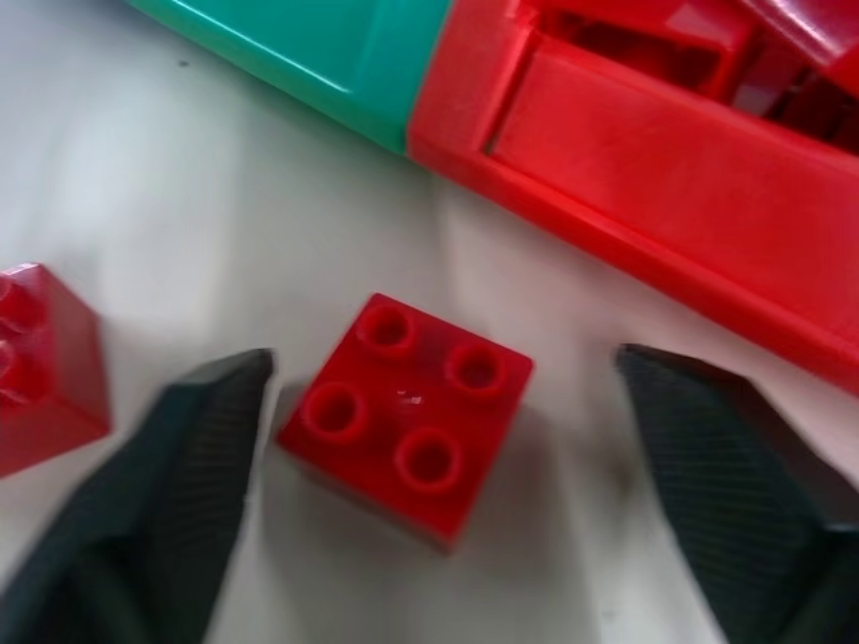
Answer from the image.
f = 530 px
<question>Does the small square red four-stud brick measure less than 1.8 inches from side to side? True or false?</question>
<answer>true</answer>
